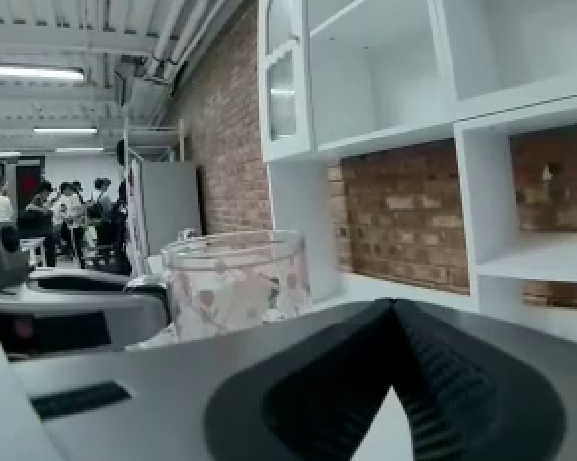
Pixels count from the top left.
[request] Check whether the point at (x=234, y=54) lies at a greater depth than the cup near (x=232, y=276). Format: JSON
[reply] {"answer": true}
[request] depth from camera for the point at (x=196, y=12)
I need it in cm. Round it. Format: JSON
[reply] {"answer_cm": 197}
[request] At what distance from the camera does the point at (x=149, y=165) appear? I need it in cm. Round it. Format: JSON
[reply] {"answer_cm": 283}
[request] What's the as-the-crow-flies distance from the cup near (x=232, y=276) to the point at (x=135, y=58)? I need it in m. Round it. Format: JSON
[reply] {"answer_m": 4.60}
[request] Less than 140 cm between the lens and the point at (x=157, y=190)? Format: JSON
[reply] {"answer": false}
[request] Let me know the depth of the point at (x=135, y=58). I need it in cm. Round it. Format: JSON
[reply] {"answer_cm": 362}
